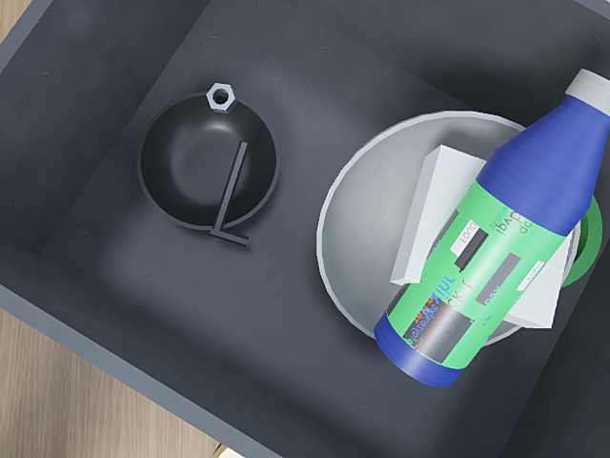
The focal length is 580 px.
What margin of depth does the hex key at [227, 199] have over the bottle at [499, 238]?
a. 131 millimeters
b. 318 millimeters
c. 204 millimeters
d. 496 millimeters
a.
What margin of depth does the nut at [216, 92] have over the surface at [31, 119]?
a. 93 millimeters
b. 138 millimeters
a.
What margin of depth does the bowl at [203, 159] have over the surface at [531, 254]?
a. 52 millimeters
b. 171 millimeters
c. 115 millimeters
d. 78 millimeters
b.
